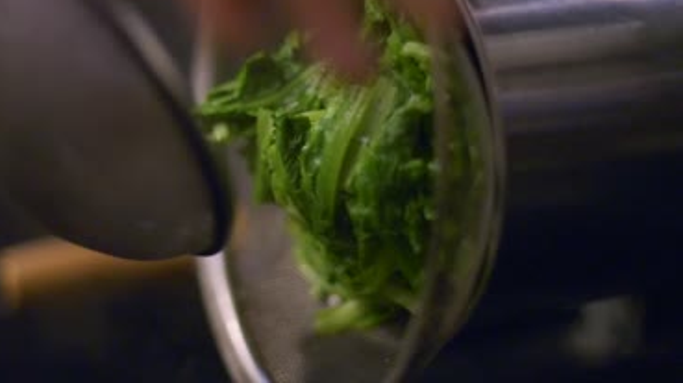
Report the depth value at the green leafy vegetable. 77.7 centimetres
